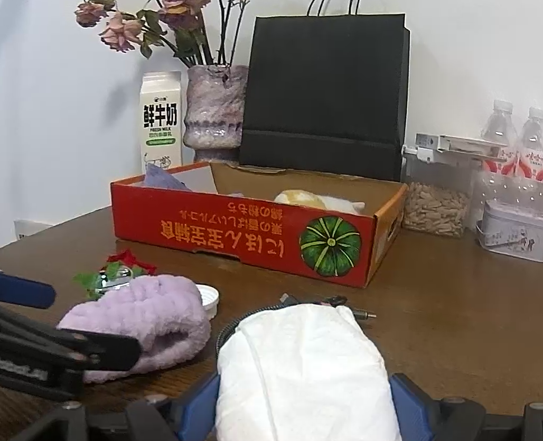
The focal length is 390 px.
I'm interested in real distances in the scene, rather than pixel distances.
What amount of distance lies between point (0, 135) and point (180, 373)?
4.372 ft

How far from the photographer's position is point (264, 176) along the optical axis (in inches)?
24.24

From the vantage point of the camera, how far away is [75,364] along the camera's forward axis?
0.136 metres

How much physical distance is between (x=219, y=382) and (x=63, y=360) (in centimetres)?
6.4

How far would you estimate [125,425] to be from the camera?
0.266ft

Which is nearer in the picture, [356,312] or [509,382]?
[509,382]

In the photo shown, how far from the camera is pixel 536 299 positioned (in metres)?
0.343

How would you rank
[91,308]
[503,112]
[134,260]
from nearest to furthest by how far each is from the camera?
[91,308] → [134,260] → [503,112]

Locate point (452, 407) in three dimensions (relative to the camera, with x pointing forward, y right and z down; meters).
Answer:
(0.084, 0.046, 0.046)

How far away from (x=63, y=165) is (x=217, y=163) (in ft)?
2.034

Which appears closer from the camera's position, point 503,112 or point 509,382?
point 509,382

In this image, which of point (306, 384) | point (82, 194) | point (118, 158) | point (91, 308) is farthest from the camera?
point (82, 194)

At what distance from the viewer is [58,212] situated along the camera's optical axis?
105.9cm

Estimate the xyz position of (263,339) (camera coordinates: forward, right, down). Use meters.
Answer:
(0.153, -0.003, 0.047)

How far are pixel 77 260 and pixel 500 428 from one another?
43.5 centimetres

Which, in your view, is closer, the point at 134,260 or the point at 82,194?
the point at 134,260

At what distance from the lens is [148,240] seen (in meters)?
0.453

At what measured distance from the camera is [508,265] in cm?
43.4

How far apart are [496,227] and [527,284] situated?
118mm

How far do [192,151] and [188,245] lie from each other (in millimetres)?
320

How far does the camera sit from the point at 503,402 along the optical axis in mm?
196

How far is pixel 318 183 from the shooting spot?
57.8 centimetres

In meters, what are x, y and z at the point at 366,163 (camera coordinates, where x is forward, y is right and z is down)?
(0.558, 0.136, -0.085)
